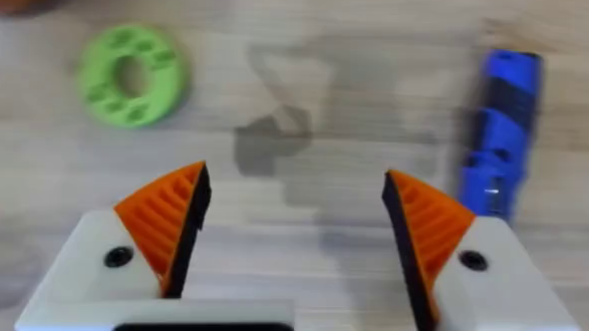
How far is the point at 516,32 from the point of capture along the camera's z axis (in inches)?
13.21

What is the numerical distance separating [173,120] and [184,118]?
0.011 m

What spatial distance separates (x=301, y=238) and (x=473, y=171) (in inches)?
6.80

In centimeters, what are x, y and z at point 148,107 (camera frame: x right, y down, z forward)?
(-13.1, -5.2, 32.7)

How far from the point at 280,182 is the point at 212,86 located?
11.2cm

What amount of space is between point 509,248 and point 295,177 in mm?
248

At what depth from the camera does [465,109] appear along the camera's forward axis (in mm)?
350

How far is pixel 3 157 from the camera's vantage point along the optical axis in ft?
1.163

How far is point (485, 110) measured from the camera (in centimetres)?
32.6

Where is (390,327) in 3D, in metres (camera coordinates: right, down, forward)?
(0.103, 0.174, 0.397)

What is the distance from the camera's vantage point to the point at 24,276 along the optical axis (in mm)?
378

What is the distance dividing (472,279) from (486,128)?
0.815 ft

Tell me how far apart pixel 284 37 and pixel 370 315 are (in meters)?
0.297

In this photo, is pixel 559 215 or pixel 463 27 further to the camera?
pixel 559 215

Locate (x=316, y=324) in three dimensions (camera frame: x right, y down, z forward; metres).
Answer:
(0.023, 0.170, 0.395)

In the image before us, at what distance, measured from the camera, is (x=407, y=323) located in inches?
15.60

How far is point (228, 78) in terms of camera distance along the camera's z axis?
343mm

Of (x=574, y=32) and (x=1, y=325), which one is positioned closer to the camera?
(x=574, y=32)

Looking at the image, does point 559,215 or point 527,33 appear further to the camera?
point 559,215

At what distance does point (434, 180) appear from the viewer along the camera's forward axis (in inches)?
14.29

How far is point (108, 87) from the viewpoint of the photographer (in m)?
0.325
